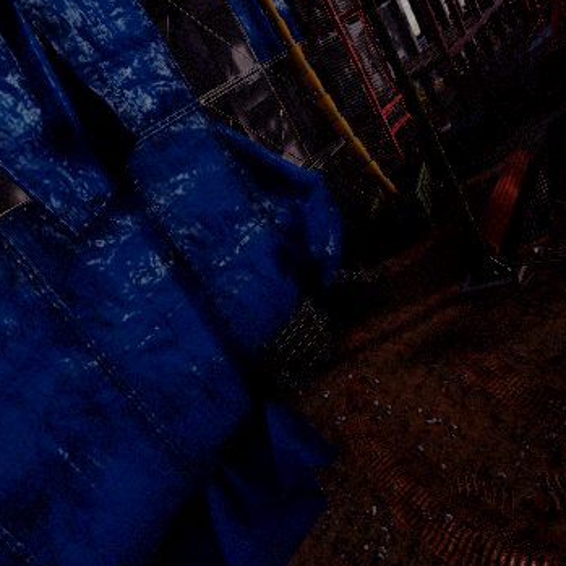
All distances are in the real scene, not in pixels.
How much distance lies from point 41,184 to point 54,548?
305 inches

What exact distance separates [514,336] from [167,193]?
9.52 m

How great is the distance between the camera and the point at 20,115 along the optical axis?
11.6 metres

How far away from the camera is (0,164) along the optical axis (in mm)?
10888

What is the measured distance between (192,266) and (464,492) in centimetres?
908

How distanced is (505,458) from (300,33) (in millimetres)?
18463

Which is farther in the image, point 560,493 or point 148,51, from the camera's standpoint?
point 148,51

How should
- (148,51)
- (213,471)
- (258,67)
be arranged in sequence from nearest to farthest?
(213,471), (148,51), (258,67)

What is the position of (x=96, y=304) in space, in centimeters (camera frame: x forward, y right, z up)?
(1203, -445, -54)

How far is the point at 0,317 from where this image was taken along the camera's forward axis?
33.8 ft

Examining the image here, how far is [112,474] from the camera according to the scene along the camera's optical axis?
11.2 m

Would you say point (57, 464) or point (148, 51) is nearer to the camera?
point (57, 464)

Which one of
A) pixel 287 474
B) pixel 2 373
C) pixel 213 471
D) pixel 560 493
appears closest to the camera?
pixel 560 493

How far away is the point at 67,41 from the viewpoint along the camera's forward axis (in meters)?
13.4

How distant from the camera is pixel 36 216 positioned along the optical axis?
11.5 metres

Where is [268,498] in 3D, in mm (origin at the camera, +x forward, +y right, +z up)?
(11145, -355, -4868)

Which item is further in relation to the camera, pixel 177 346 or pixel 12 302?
pixel 177 346

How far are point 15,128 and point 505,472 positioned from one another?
467 inches

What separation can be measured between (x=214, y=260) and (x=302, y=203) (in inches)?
202

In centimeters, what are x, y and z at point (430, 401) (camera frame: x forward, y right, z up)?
(1137, 319, -264)

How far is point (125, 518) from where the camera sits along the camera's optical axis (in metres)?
11.1

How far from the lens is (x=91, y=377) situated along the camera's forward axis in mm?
11435

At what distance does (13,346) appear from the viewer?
10333 millimetres
